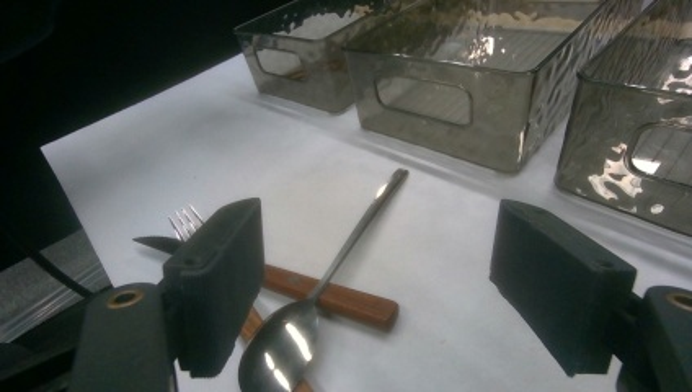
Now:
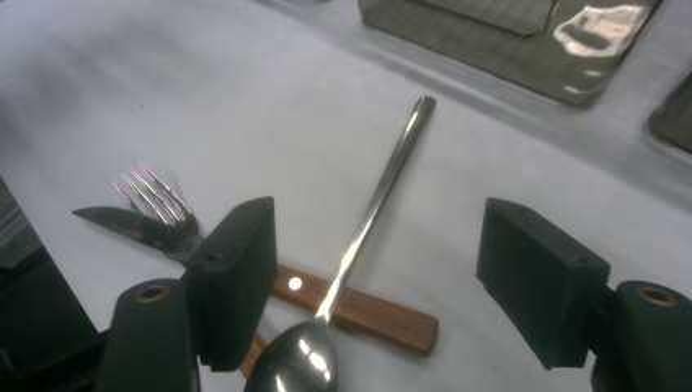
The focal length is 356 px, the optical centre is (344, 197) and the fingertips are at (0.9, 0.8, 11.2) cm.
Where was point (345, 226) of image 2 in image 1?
[334, 248]
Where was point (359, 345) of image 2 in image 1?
[337, 328]
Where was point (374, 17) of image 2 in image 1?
[369, 123]
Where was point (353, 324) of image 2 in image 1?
[333, 306]
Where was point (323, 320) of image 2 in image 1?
[311, 301]
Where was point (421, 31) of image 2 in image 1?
[401, 130]
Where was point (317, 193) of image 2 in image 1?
[316, 227]
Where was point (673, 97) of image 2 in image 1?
[562, 164]
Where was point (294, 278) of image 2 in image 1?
[291, 276]
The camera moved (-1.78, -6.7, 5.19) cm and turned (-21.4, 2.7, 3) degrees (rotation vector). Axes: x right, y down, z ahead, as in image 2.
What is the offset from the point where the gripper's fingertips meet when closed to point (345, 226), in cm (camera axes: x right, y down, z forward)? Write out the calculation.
Match in image 1: (334, 248)
Lens distortion: small
With the camera's turn undone = (334, 248) rotated by (21.4, -2.7, -3) degrees = (316, 114)
Parallax in y = 114 − 226 = -112 px
Pixels from centre = 114 − 197 = -83 px
Depth = (focal length × move down − pixels from centre × move ahead) ÷ parallax = (356 × (-6.7) − (-83) × 5.19) ÷ (-112) = (-2385.2 − (-430.77)) ÷ (-112) = -1954.43 ÷ (-112) = 17.5 cm
Right of the camera = (x − centre x) × depth ÷ focal length = (345 − 344) × 17.5 ÷ 356 = 0.0 cm
Down from the camera = (y − centre y) × depth ÷ focal length = (226 − 197) × 17.5 ÷ 356 = 1.4 cm
Offset = (right, down, depth) − fingertips = (0.0, 1.4, 17.5) − (0.9, 0.8, 11.2) = (-0.9, 0.6, 6.3) cm
Would the fingertips close on that exact spot? no
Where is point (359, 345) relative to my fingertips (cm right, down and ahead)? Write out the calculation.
Match in image 1: (337, 328)
Lens distortion: small
With the camera's turn undone = (337, 328) rotated by (21.4, -2.7, -3) degrees = (324, 190)
Parallax in y = 190 − 345 = -155 px
Pixels from centre = 190 − 197 = -7 px
Depth = (focal length × move down − pixels from centre × move ahead) ÷ parallax = (356 × (-6.7) − (-7) × 5.19) ÷ (-155) = (-2385.2 − (-36.33)) ÷ (-155) = -2348.87 ÷ (-155) = 15.2 cm
Right of the camera = (x − centre x) × depth ÷ focal length = (359 − 344) × 15.2 ÷ 356 = 0.6 cm
Down from the camera = (y − centre y) × depth ÷ focal length = (345 − 197) × 15.2 ÷ 356 = 6.3 cm
Offset = (right, down, depth) − fingertips = (0.6, 6.3, 15.2) − (0.9, 0.8, 11.2) = (-0.3, 5.5, 4.0) cm
Would the fingertips close on that exact spot? no
